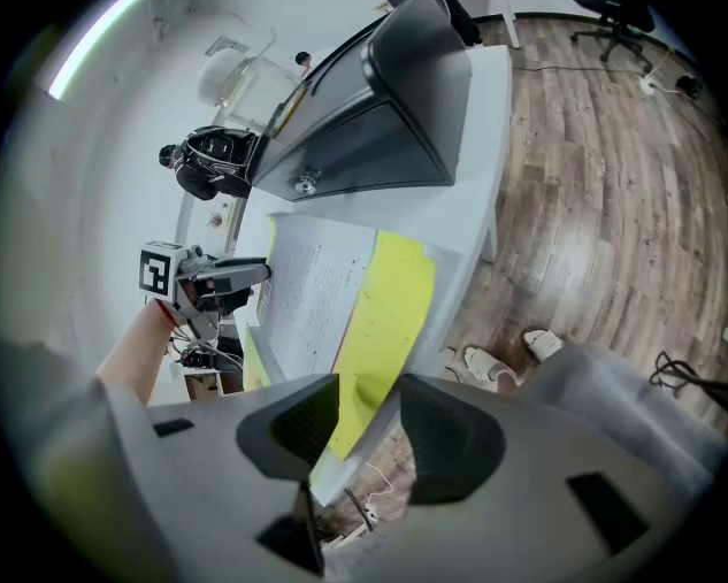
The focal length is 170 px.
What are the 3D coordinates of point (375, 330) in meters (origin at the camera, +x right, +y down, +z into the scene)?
(0.007, 0.025, 0.110)

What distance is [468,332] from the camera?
0.71m

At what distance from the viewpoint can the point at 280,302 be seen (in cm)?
20.6

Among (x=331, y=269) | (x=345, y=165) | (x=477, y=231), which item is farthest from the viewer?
(x=331, y=269)

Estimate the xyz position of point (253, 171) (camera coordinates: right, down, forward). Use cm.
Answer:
(-14.7, -15.7, 18.0)

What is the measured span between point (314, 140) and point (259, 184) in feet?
0.47

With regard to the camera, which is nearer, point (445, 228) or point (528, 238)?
point (445, 228)

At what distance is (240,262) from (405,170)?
0.28 metres

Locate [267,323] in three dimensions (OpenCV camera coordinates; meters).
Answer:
(-0.140, 0.047, 0.232)

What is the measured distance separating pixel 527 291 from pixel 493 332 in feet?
0.74

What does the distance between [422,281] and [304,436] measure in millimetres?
102

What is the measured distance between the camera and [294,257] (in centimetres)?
19.0

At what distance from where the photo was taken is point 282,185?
17.3cm

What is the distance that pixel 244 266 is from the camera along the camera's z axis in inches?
8.53

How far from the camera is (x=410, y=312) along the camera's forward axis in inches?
3.76

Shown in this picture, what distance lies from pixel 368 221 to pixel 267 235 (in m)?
0.28

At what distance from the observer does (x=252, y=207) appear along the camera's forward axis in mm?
525

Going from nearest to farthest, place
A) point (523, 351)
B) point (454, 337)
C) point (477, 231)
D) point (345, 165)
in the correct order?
1. point (477, 231)
2. point (345, 165)
3. point (523, 351)
4. point (454, 337)

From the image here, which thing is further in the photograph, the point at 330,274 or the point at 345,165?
the point at 330,274

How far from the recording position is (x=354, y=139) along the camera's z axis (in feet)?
0.25

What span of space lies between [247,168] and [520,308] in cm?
91.6

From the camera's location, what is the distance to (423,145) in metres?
0.07

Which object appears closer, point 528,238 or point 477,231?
point 477,231
